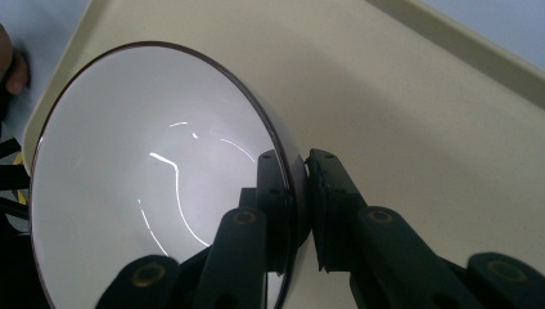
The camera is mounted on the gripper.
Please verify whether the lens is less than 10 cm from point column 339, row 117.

No.

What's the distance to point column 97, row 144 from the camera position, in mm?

102 mm.

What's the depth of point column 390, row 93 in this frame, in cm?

14.9 cm.

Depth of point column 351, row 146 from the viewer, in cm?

15.6 cm.

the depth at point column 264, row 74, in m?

0.176 m.

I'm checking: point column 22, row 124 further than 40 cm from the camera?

No.

